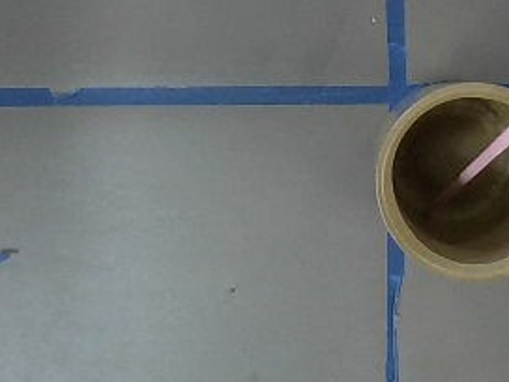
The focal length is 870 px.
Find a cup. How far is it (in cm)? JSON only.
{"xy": [487, 233], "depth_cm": 43.5}
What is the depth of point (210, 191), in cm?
48.6
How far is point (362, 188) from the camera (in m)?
0.486
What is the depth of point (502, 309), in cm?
49.7
